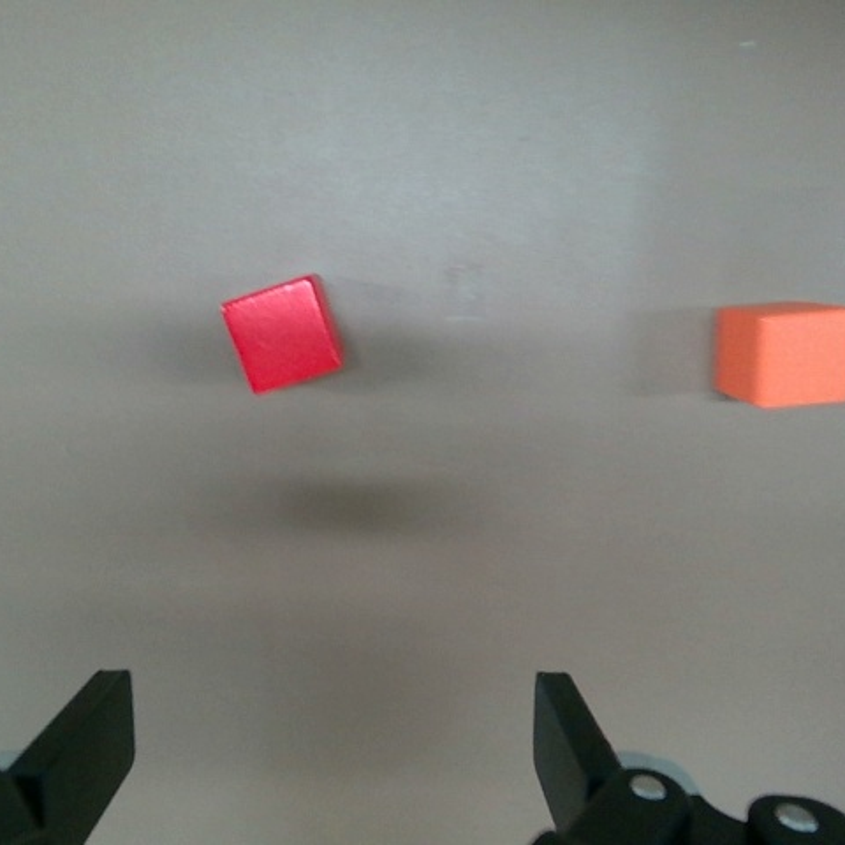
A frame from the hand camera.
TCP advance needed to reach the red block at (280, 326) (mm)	193
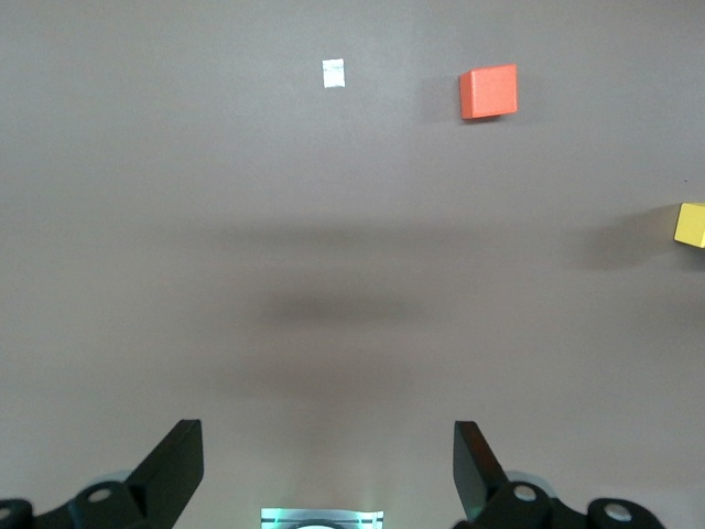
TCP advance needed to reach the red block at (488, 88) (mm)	318
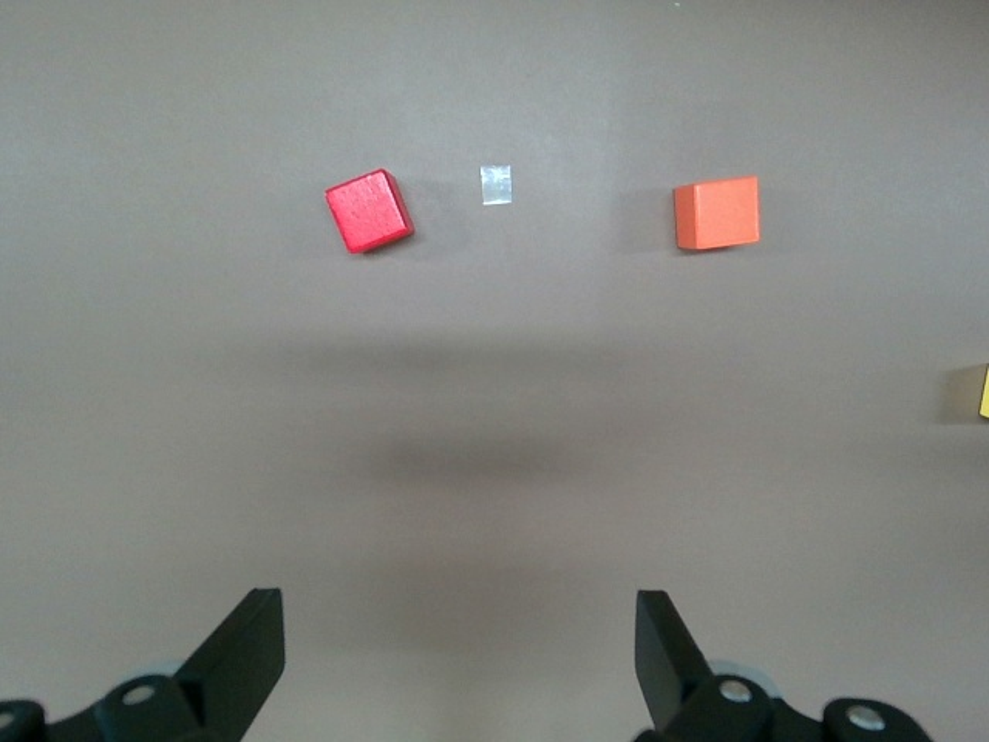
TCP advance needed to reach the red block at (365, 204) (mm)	298
